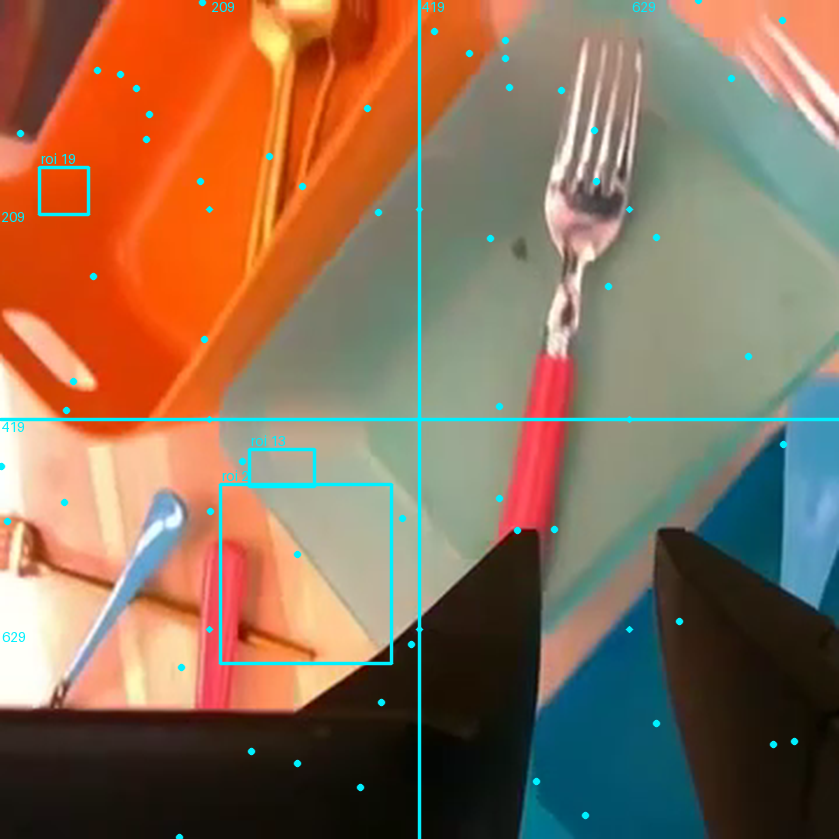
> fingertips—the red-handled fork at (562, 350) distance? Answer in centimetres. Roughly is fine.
15
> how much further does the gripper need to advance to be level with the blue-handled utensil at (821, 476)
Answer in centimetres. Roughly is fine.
7
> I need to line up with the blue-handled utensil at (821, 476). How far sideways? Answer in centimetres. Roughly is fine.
6 right
